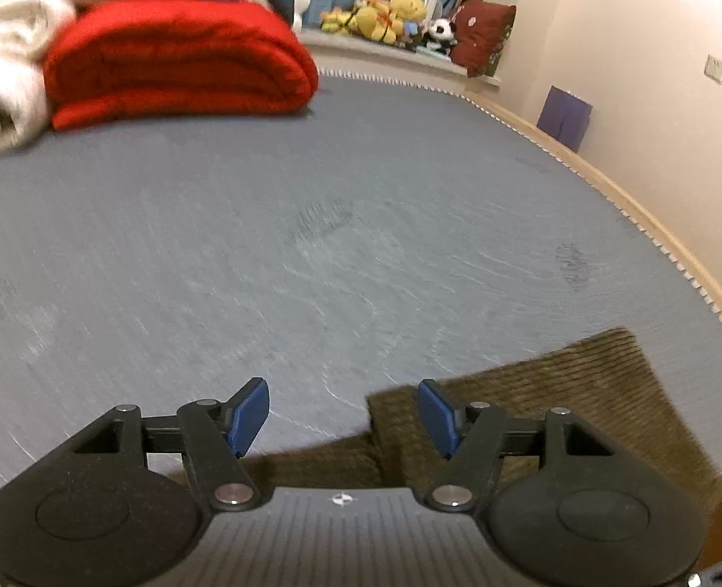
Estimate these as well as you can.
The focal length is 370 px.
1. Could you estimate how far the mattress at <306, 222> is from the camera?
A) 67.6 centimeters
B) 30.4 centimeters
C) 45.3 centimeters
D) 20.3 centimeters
C) 45.3 centimeters
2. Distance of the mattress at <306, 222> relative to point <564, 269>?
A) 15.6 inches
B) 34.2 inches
A) 15.6 inches
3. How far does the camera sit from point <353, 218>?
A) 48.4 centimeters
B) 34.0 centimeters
A) 48.4 centimeters
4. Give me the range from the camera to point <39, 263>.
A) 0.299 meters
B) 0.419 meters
A) 0.299 meters
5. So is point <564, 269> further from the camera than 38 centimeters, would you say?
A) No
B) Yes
B) Yes
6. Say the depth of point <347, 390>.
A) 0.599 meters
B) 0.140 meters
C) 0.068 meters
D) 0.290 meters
D) 0.290 meters
